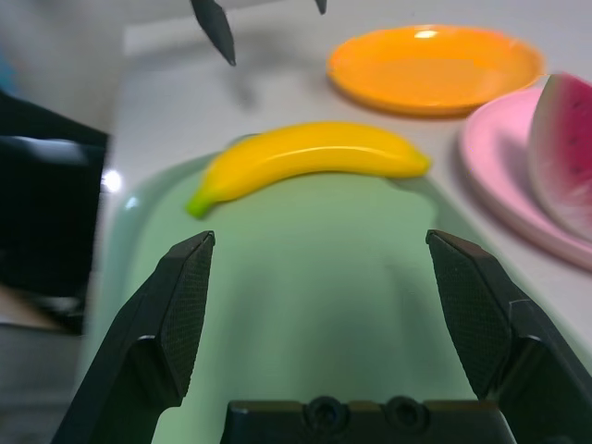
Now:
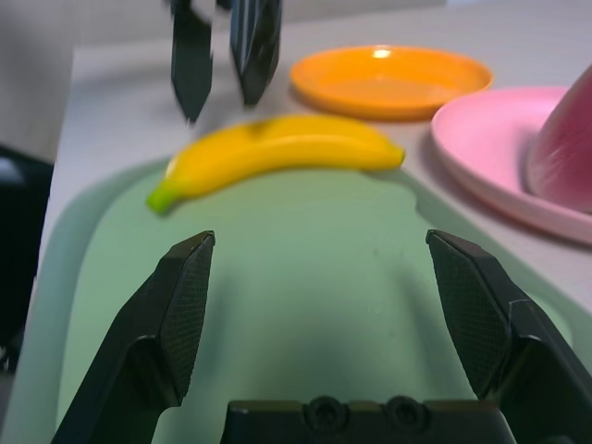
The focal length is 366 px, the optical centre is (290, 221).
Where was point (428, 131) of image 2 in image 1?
[462, 131]
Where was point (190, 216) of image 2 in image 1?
[223, 220]
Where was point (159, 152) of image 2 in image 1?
[202, 150]
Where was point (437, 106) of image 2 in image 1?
[474, 107]
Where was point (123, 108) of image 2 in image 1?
[170, 98]
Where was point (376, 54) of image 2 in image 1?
[420, 35]
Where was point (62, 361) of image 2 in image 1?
hidden
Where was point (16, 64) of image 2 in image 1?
[78, 40]
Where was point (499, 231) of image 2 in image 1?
[511, 252]
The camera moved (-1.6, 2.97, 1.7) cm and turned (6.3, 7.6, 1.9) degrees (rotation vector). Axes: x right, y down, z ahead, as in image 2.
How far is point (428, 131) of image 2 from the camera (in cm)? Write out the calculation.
Same point in image 1: (462, 131)
Lens distortion: small
Without the rotation = (462, 131) rotated by (-6.3, -7.6, -1.9) degrees = (401, 172)
Shift in y = 172 − 131 = 41 px
Pixels from centre = 172 − 221 = -49 px
Depth = (focal length × move down − pixels from centre × move ahead) / shift = (366 × 2.97 − (-49) × 1.7) / 41 = (1087.02 − (-83.3)) / 41 = 1170.32 / 41 = 28.5 cm
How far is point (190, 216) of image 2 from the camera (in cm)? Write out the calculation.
Same point in image 1: (223, 220)
Lens distortion: small
Without the rotation = (223, 220) rotated by (-6.3, -7.6, -1.9) degrees = (171, 264)
Shift in y = 264 − 216 = 48 px
Pixels from centre = 264 − 221 = 43 px
Depth = (focal length × move down − pixels from centre × move ahead) / shift = (366 × 2.97 − 43 × 1.7) / 48 = (1087.02 − 73.1) / 48 = 1013.92 / 48 = 21.1 cm
